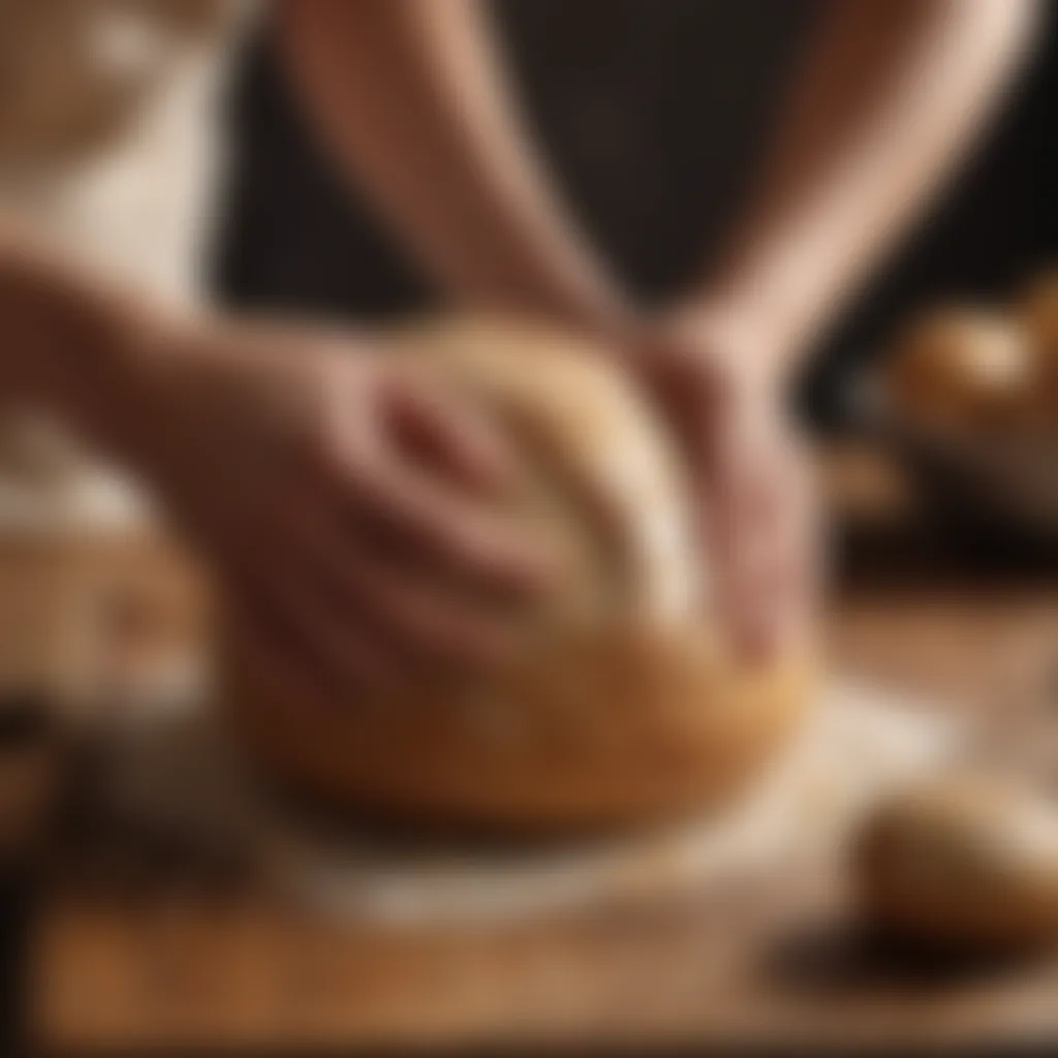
The distance between the lens and the baked bread at (x=585, y=646) is 1.4 metres.
The distance between the lens and the surface at (x=413, y=878) is 1.3 metres.
The distance between the lens and the surface at (x=60, y=722) is 1.5 metres.
The distance between the lens and the surface at (x=167, y=210) is 1.8 metres.
